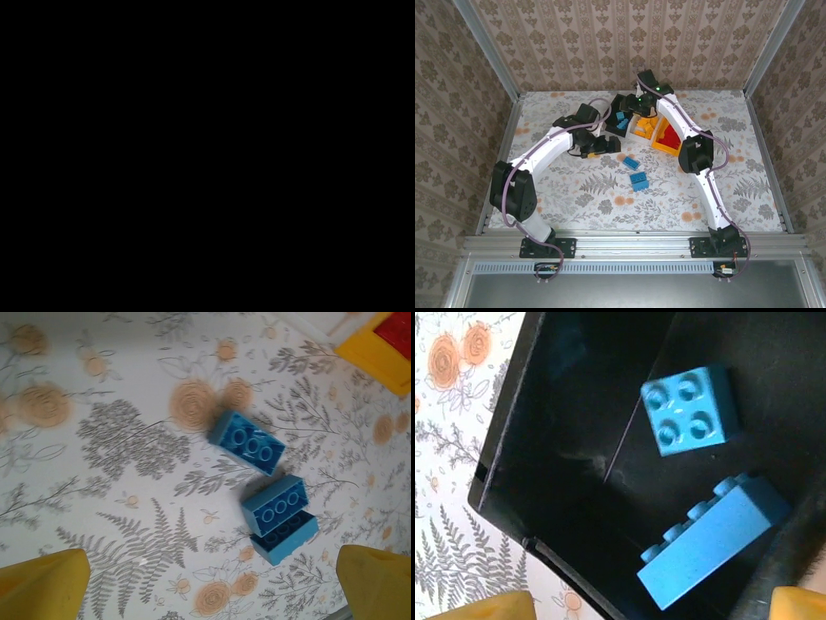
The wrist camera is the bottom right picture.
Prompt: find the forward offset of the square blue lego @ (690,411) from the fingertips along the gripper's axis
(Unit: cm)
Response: About 9.1 cm along the axis.

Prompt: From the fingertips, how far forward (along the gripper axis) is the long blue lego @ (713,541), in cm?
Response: The long blue lego @ (713,541) is 6.0 cm ahead.

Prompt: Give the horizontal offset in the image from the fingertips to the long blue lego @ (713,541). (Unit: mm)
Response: 25 mm to the right, roughly.

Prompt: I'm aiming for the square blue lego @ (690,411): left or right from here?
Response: Easy: right.

